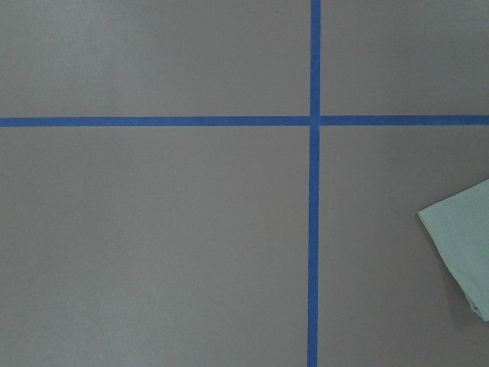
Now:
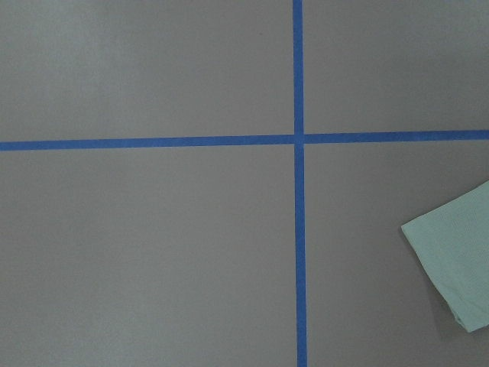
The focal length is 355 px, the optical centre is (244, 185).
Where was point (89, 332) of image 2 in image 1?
[95, 315]
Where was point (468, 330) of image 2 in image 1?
[485, 319]
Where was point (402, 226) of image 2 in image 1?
[419, 212]
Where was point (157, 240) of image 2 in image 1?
[166, 222]
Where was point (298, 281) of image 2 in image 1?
[310, 267]
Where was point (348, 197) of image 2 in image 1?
[364, 181]
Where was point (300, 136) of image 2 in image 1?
[316, 118]
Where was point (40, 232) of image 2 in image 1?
[45, 211]
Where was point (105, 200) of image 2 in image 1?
[113, 180]
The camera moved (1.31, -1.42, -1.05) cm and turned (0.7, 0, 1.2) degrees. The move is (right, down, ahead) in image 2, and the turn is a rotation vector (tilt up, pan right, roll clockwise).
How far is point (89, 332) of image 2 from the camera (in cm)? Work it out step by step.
In image 1: (95, 315)
Lens distortion: small
Corrected for the turn = (95, 315) rotated by (-0.7, 0, -1.2) degrees = (97, 323)
Disparity in y = 323 − 332 = -9 px, too small to triangulate
Depth by eye ≈ 38.5 cm
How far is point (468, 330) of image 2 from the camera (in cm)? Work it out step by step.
In image 1: (485, 319)
Lens distortion: small
Corrected for the turn = (485, 319) rotated by (-0.7, 0, -1.2) degrees = (489, 319)
Disparity in x = 489 − 468 = 21 px
Pixels from centre = 489 − 244 = 245 px
Depth = (focal length × move right − pixels from centre × move ahead) / disparity = (355 × 1.31 − 245 × (-1.05)) / 21 = (465.05 − (-257.25)) / 21 = 722.3 / 21 = 34.4 cm
